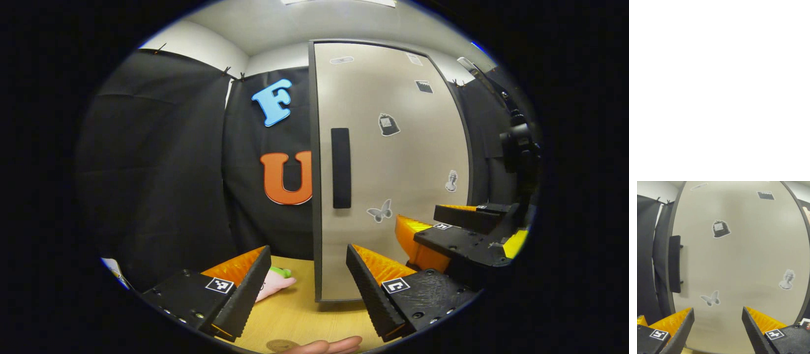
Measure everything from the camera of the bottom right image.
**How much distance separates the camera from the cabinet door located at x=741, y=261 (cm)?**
21.9 cm

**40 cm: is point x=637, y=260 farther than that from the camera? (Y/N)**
Y

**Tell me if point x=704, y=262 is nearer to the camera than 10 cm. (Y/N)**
N

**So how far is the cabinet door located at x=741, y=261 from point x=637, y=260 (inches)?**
35.3 in

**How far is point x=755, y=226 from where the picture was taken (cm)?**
20.7 cm

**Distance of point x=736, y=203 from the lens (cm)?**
20.9 cm

